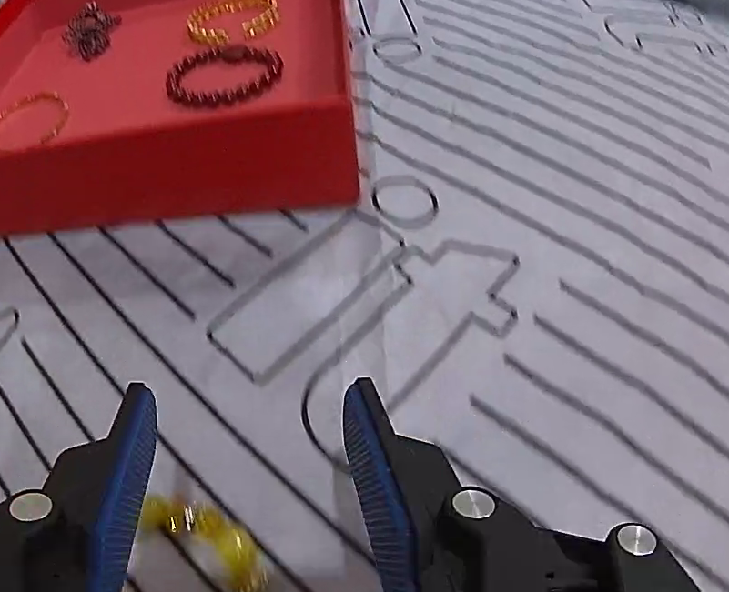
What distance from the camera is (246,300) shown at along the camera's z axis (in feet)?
0.646

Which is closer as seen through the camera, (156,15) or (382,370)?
(382,370)

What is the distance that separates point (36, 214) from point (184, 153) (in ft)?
0.261

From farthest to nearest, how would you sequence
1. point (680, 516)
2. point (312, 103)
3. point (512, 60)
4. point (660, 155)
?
point (512, 60)
point (660, 155)
point (312, 103)
point (680, 516)

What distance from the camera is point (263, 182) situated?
204mm

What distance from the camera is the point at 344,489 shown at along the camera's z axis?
15.8cm

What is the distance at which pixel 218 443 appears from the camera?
6.56 inches

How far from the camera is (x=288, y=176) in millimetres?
203

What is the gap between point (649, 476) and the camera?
152 mm

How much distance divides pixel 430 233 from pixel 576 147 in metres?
0.087

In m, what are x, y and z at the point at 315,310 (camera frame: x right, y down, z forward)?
(-0.017, 0.005, 0.194)

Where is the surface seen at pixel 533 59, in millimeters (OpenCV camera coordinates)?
(97, -125, 280)

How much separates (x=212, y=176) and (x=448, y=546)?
16.2 centimetres

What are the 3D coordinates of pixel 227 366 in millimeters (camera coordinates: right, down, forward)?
(-45, 23, 182)

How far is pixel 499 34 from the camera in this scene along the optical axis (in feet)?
0.972

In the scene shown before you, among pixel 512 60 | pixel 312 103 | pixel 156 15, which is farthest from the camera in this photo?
pixel 156 15

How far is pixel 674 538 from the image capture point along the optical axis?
5.50 inches

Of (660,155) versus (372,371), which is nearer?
(372,371)

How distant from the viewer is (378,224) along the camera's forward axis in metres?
0.214

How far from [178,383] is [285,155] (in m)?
0.087

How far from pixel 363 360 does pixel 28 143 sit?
0.750 ft

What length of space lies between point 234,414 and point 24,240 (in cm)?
13.7
